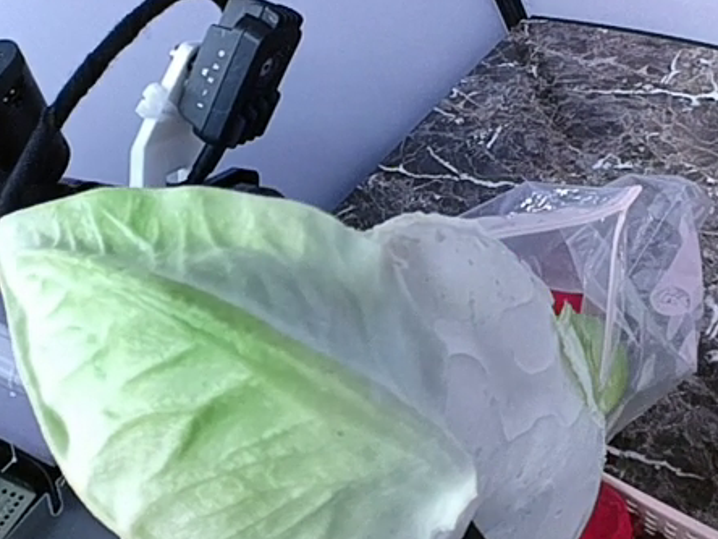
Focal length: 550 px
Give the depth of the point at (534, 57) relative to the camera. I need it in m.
0.710 metres

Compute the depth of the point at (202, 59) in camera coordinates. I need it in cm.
17.7 centimetres

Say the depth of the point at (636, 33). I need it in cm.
65.4 centimetres

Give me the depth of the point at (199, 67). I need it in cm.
17.9 centimetres

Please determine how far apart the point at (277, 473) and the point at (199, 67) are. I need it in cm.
15.7 centimetres

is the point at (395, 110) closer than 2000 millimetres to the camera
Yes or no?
yes

